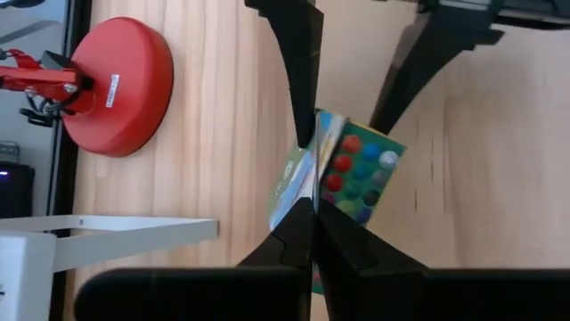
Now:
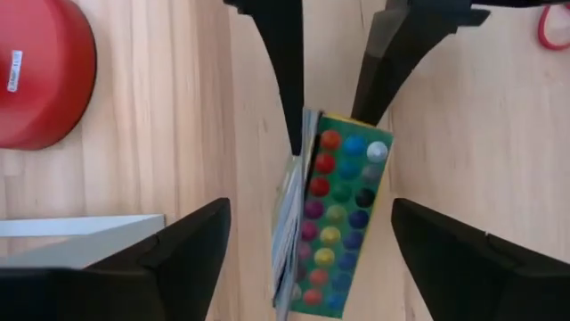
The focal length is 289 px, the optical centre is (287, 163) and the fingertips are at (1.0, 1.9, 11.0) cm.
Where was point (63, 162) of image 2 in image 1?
[139, 168]
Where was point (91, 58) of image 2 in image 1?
[169, 79]
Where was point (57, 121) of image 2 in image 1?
[138, 132]
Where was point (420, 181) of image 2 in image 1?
[480, 202]
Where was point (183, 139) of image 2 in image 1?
[239, 152]
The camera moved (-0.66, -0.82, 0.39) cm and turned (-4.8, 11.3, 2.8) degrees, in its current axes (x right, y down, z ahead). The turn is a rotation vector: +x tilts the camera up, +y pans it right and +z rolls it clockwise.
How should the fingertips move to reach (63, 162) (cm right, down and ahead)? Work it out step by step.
Match in image 1: (139, 168)
Lens distortion: small, but there's too little parallax to triangulate reliably
Depth ≈ 25.5 cm
Right of the camera ≈ -20.0 cm
Down from the camera ≈ 0.0 cm
From the fingertips = (right, down, depth) - fingertips = (-20.0, 0.0, 25.5) - (1.0, 1.9, 11.0) = (-21.0, -1.9, 14.5) cm
Would the fingertips close on that exact spot? no
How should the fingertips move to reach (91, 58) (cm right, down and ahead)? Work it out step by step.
Match in image 1: (169, 79)
Lens distortion: small
Corrected for the turn = (169, 79) rotated by (4.8, -11.3, -2.8) degrees = (85, 49)
Shift in y = 49 - 58 = -9 px, too small to triangulate
Depth ≈ 24.2 cm
Right of the camera ≈ -16.6 cm
Down from the camera ≈ -8.9 cm
From the fingertips = (right, down, depth) - fingertips = (-16.6, -8.9, 24.2) - (1.0, 1.9, 11.0) = (-17.6, -10.8, 13.2) cm
Would the fingertips close on that exact spot? no
